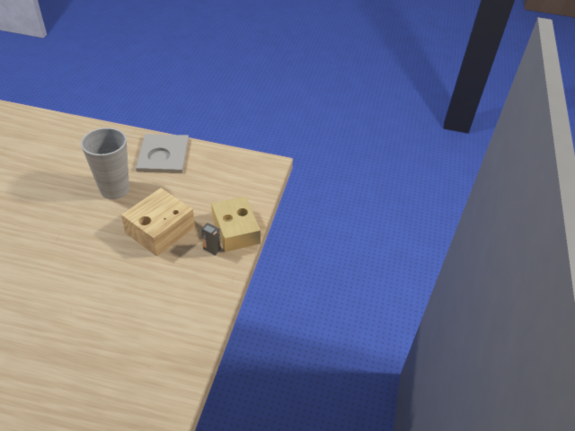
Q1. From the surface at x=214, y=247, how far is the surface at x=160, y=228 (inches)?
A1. 3.5

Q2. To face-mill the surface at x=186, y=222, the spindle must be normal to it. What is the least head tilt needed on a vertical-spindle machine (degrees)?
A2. 90

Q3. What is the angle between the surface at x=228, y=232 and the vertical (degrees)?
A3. 89

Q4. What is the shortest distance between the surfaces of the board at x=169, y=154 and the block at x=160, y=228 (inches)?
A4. 3.4

